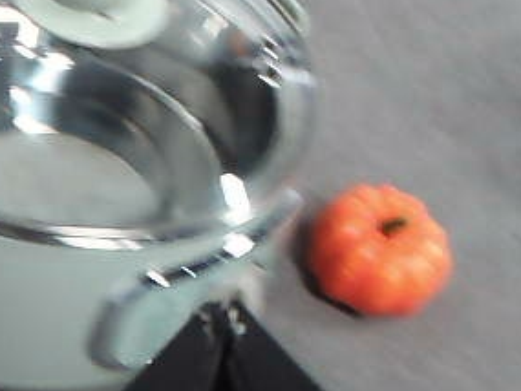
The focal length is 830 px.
If some code reports x(the orange pumpkin) < x(the lid) for this photo, which way across the image, right or left, does its x-axis run?
Answer: left
If the items were numbered upward starting from the bottom of the picture, which of the lid or the orange pumpkin gets the smaller number?
Answer: the orange pumpkin
Would cropping away the right half of this picture keep the lid in view?
Answer: yes
If you index the photo as a matrix with rows counted from the top, does the lid sit in a later row than the orange pumpkin?
Answer: no
